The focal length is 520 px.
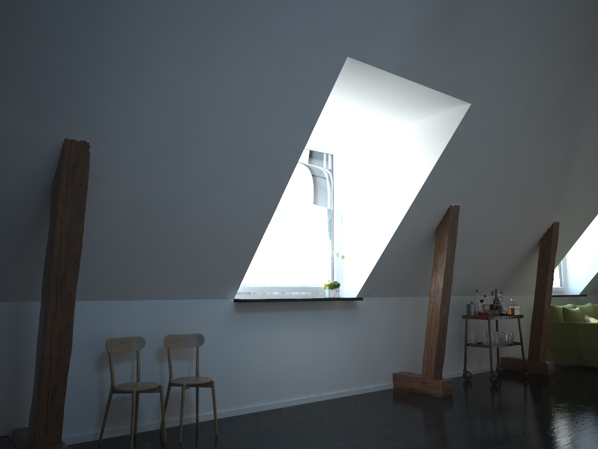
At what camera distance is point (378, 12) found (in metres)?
3.39

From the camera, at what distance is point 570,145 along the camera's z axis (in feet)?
18.2

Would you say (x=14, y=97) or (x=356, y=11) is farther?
(x=356, y=11)

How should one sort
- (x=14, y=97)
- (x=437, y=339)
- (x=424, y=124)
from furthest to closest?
(x=437, y=339), (x=424, y=124), (x=14, y=97)

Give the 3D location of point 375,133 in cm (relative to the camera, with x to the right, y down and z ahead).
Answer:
(77, -91, 520)

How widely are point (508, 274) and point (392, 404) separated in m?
2.86

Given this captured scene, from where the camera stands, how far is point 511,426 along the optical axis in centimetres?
395

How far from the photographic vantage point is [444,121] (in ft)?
15.0

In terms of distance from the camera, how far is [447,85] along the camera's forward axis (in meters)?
4.10

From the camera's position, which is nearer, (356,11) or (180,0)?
(180,0)

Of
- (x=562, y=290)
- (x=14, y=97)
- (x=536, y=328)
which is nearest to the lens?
(x=14, y=97)

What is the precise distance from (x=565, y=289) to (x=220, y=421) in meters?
6.67

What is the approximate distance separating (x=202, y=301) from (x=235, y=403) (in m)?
0.89

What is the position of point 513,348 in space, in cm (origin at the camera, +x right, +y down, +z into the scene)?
(289, 167, 699)

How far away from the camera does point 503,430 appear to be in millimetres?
3830

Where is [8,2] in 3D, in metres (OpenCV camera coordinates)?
(-1.34, -1.03, 2.39)

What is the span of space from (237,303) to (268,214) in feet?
2.93

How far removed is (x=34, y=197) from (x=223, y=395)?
85.6 inches

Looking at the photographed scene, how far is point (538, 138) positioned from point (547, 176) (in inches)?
28.0

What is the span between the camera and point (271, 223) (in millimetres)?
21096

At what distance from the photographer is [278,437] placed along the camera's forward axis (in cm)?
366

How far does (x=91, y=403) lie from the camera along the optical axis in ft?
11.8
